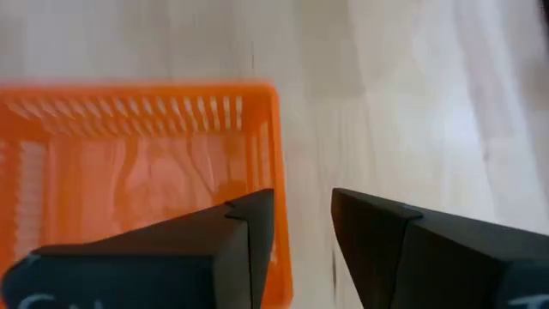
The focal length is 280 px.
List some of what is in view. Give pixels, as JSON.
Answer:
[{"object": "short wall", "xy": [276, 146]}]

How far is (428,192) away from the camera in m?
0.213

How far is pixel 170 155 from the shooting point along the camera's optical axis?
0.592ft

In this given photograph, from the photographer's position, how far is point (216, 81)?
0.195 metres

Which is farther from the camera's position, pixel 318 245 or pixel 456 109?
pixel 456 109

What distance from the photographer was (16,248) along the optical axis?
0.511 feet

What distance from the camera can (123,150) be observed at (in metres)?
0.176

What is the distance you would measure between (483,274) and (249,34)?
0.205 m

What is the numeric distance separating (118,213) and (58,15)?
137 millimetres

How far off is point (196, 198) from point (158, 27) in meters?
0.123

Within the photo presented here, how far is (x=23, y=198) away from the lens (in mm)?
160

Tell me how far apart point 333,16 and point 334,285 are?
0.203 metres

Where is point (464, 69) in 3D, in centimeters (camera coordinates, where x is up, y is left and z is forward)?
(7.8, -16.4, 24.1)

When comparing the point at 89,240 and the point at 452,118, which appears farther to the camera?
the point at 452,118

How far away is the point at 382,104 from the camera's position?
0.715 feet

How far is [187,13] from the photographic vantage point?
0.654 feet

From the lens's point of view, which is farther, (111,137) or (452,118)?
(452,118)

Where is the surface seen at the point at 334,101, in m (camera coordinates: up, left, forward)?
(0.042, -0.043, 0.210)
